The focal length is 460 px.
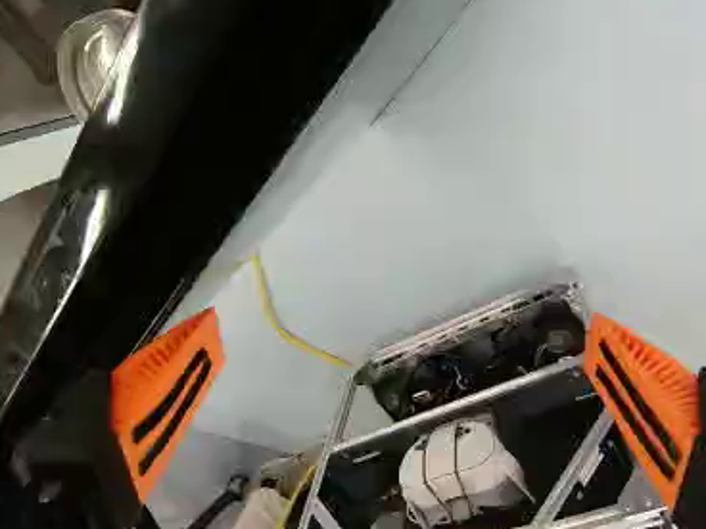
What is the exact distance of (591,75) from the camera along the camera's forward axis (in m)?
0.759

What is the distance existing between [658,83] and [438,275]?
566 millimetres

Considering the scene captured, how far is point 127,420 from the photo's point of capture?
13.3 cm

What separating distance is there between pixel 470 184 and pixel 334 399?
68.6cm

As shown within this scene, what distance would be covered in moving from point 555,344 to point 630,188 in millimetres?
338

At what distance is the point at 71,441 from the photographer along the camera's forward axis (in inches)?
4.87

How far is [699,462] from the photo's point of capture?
0.109 m

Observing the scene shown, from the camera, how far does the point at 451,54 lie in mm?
788

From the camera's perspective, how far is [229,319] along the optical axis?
1195 mm

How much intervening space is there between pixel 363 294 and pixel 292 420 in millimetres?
473

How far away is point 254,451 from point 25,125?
126.9 cm

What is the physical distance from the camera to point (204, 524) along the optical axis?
1.478 m

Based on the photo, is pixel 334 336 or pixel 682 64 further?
pixel 334 336

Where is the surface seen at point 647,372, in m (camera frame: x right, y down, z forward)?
(0.089, 0.033, 0.133)

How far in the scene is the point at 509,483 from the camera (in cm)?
65.7

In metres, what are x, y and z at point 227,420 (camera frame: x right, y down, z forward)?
(-0.347, 0.436, 1.376)

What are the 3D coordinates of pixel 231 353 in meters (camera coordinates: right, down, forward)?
(-0.308, 0.227, 1.245)

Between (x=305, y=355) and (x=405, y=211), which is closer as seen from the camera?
(x=405, y=211)

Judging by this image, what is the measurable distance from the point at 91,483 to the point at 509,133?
0.856m

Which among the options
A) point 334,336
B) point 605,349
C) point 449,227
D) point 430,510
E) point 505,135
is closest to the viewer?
point 605,349

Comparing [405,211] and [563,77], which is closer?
[563,77]

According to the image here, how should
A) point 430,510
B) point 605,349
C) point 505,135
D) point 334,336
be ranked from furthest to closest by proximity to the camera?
point 334,336 → point 505,135 → point 430,510 → point 605,349

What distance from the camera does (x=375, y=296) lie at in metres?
1.071
